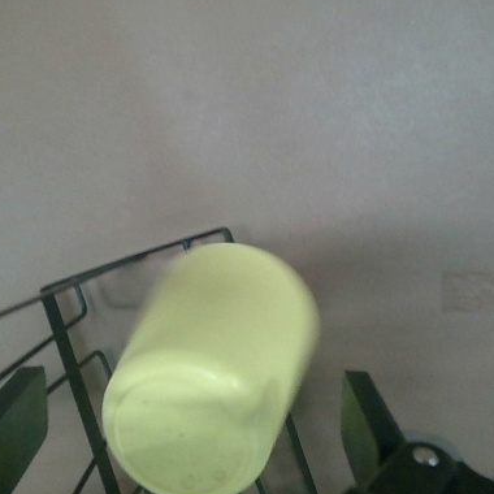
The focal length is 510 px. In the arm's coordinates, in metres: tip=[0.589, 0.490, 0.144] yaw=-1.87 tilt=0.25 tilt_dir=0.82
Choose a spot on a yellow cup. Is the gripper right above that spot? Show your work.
Yellow cup: pixel (200, 390)
Spot straight below the gripper: (198, 381)
Gap right in the image ≈ 0.005 m
Gap up in the image ≈ 0.003 m
Image right, in the arm's axes = (cos(yaw), sin(yaw)) = (cos(-1.87), sin(-1.87)) = (-0.295, -0.956)
Image up, in the arm's axes = (-sin(yaw), cos(yaw)) = (0.956, -0.295)
Move = gap right × image right + gap up × image up = 0.005 × (-0.295, -0.956) + 0.003 × (0.956, -0.295) = (0.001, -0.006) m
New position = tip + move = (0.589, 0.490) + (0.001, -0.006) = (0.590, 0.484) m
Length of the move = √(0.001² + (-0.006)²) = 0.006 m
Lined up (within 0.02 m)? 0.006 < 0.02, so yes
